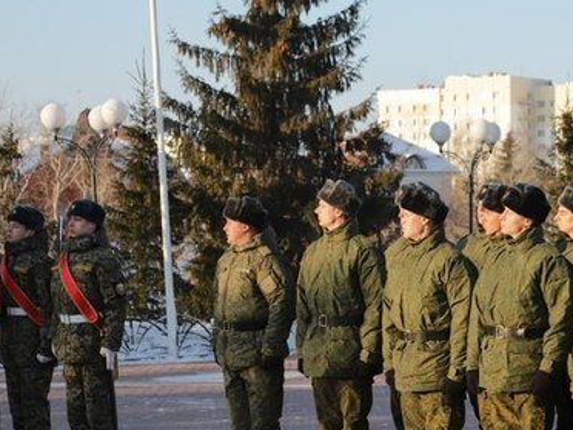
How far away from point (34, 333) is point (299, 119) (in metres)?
18.6

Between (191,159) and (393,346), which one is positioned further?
(191,159)

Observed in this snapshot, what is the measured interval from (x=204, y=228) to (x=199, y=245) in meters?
0.38

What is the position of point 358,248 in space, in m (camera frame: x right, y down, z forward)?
(0.48, 0.23, 9.71)

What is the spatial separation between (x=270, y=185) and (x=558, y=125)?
889cm

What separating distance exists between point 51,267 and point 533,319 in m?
4.66

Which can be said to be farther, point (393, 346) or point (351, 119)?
point (351, 119)

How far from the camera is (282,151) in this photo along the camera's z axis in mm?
30435

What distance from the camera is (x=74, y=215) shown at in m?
11.3

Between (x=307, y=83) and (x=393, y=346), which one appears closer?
(x=393, y=346)

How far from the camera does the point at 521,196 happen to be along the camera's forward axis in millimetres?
8929

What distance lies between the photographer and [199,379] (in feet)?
71.4

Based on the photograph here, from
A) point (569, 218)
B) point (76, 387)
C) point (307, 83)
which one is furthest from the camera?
point (307, 83)

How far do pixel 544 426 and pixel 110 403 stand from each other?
388 centimetres

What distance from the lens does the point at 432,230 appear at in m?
9.44

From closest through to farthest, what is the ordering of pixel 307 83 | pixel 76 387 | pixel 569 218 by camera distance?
pixel 569 218
pixel 76 387
pixel 307 83

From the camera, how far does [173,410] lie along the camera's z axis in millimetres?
17501

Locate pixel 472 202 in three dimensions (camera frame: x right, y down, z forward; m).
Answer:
(3.21, -0.22, 25.04)

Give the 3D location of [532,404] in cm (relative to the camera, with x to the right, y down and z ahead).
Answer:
(146, 112, 854)

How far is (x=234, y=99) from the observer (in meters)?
30.6

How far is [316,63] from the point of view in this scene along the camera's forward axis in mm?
30681

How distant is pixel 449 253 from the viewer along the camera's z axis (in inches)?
364

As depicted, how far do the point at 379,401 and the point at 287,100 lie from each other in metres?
12.9
